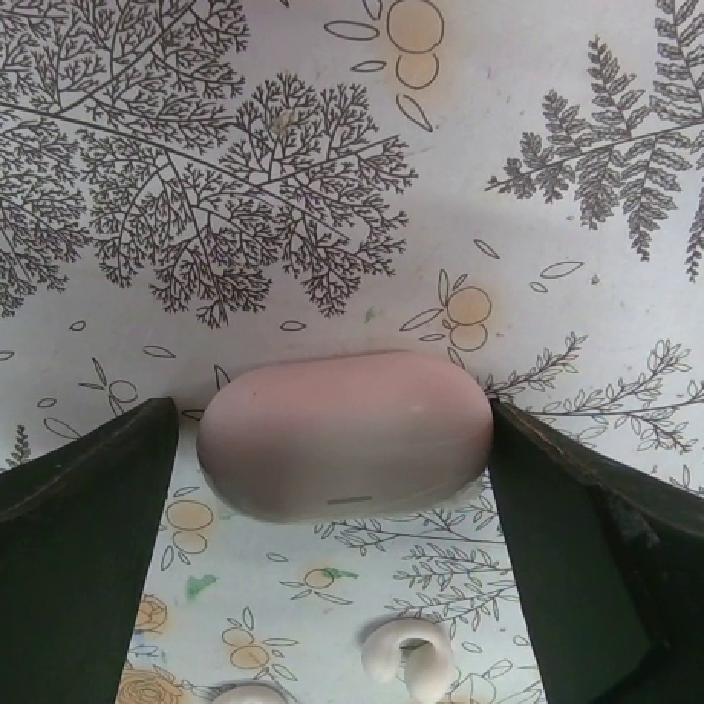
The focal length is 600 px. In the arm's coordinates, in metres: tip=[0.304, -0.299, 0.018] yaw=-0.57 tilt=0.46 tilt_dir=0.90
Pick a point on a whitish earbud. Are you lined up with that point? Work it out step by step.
Whitish earbud: pixel (430, 672)
Spot straight below the gripper: (329, 414)
Error right in the picture ~ 0.029 m
Error up in the picture ~ -0.085 m
Picture right, in the arm's axes = (cos(yaw), sin(yaw)) = (cos(-0.57), sin(-0.57)) = (0.842, -0.540)
Picture up, in the arm's axes = (-sin(yaw), cos(yaw)) = (0.540, 0.842)
Move = error right * picture right + error up * picture up = 0.029 * (0.842, -0.540) + (-0.085) * (0.540, 0.842) = (-0.021, -0.087) m
New position = tip + move = (0.304, -0.299) + (-0.021, -0.087) = (0.283, -0.386) m
Distance to move = sqrt((-0.021)**2 + (-0.087)**2) = 0.089 m
Lined up (within 0.02 m)? 0.089 >= 0.02, so no
